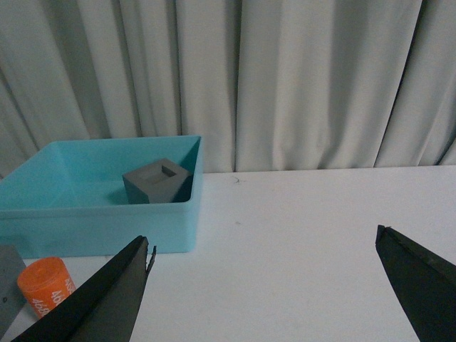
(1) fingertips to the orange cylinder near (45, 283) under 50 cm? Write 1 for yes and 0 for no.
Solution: 1
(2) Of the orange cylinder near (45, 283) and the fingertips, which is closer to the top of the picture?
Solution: the fingertips
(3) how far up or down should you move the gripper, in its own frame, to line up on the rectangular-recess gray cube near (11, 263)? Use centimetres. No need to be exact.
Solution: down 20
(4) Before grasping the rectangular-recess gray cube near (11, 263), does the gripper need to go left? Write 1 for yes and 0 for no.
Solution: 1
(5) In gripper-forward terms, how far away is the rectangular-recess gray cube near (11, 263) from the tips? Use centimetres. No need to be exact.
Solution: 17
